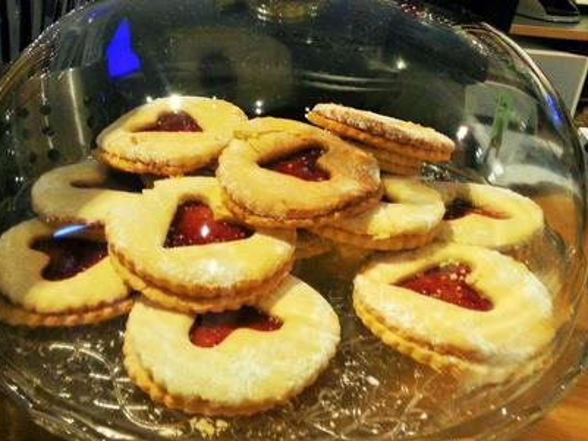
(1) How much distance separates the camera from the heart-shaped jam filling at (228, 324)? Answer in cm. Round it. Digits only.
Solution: 37
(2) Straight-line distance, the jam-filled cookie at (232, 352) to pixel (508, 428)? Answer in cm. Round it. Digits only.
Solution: 10
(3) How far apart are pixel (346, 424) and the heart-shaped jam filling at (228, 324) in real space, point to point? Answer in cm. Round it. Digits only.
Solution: 6
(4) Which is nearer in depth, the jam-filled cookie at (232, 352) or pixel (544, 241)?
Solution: jam-filled cookie at (232, 352)
